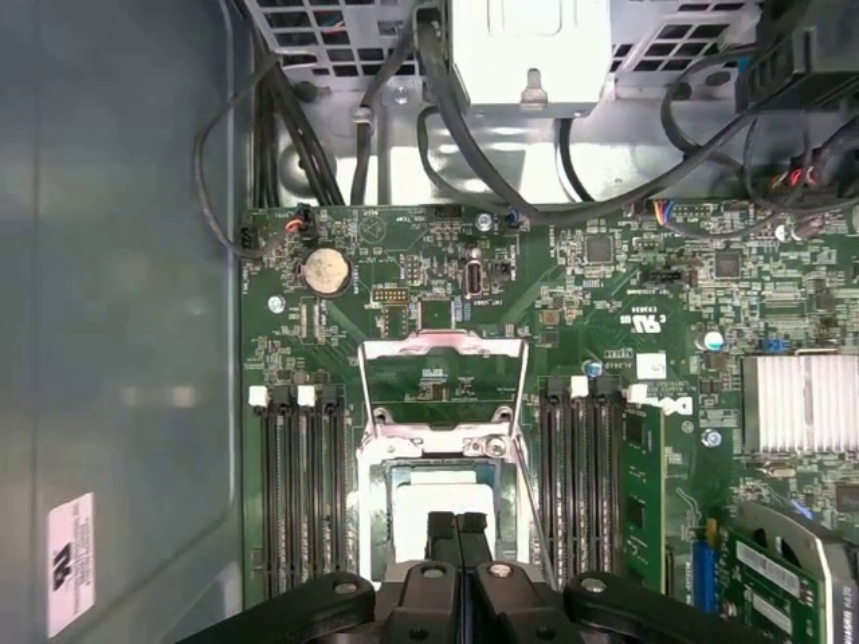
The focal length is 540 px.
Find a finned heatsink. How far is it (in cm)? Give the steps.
Pixel: (800, 405)
Endpoints: (800, 356), (800, 451)
Apparent size = 451 - 356 = 95 px
True size ~ 4.1 cm
Distance = focal length * true size / apparent size = 540 * 4.1 / 95 = 23.3 cm
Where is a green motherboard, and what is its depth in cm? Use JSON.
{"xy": [607, 338], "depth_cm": 23.9}
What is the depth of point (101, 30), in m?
0.140
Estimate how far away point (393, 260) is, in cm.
24.1
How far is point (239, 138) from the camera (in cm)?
24.3
